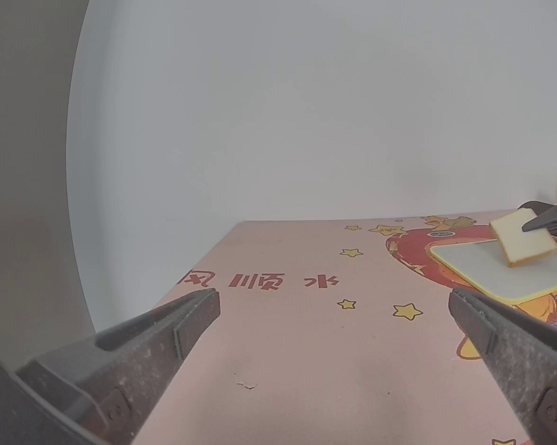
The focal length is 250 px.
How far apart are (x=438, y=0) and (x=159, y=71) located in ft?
2.836

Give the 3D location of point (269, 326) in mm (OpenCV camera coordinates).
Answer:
(-11, 98, 233)

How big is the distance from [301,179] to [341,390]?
0.513m

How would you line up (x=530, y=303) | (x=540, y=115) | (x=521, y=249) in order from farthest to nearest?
(x=540, y=115) → (x=521, y=249) → (x=530, y=303)

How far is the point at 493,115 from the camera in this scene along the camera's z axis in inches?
20.28

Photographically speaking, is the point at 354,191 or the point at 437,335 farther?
the point at 354,191

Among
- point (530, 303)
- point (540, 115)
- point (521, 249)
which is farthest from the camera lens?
point (540, 115)

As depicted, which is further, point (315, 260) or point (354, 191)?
point (354, 191)

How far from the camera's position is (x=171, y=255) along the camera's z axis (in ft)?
2.262

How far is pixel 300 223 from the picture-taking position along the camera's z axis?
1.972 feet

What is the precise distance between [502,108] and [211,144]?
87.8 cm

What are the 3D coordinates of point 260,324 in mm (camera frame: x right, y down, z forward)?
(-19, 97, 235)

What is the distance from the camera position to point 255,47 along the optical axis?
0.543 m

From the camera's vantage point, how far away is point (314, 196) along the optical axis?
620mm

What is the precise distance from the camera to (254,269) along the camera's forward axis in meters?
0.362

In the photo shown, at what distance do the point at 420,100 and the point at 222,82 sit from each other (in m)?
0.536

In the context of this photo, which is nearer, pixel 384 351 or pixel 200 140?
pixel 384 351

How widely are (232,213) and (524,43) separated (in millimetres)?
1122

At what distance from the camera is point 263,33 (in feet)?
1.747

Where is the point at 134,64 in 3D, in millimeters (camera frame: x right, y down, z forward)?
(-440, -427, 581)

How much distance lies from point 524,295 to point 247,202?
583 millimetres

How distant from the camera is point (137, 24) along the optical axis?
1.813 ft

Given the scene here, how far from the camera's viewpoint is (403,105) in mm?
543
